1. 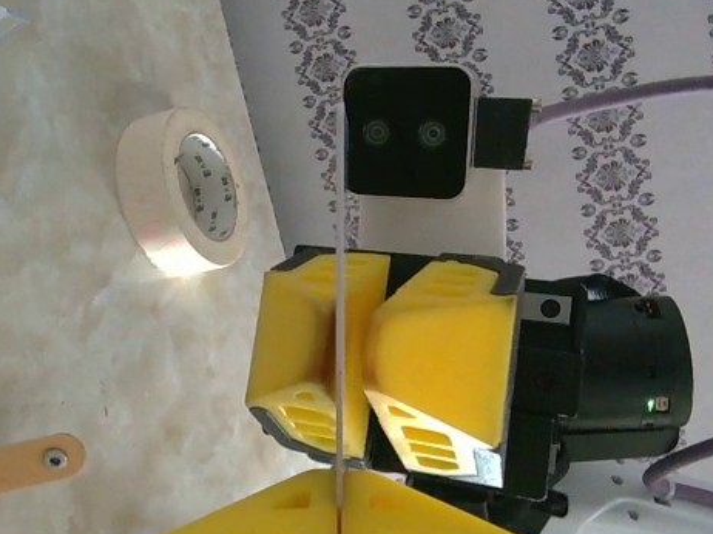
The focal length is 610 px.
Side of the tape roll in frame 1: left.
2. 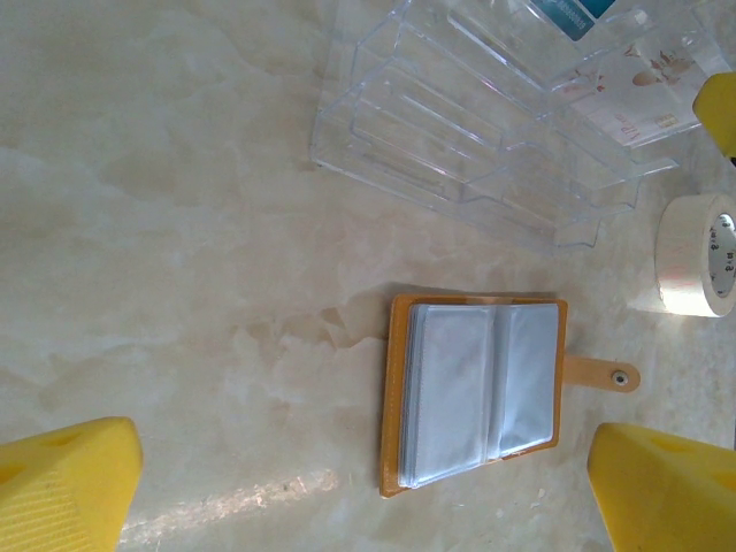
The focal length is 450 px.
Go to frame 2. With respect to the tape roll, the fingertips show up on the left side of the frame.
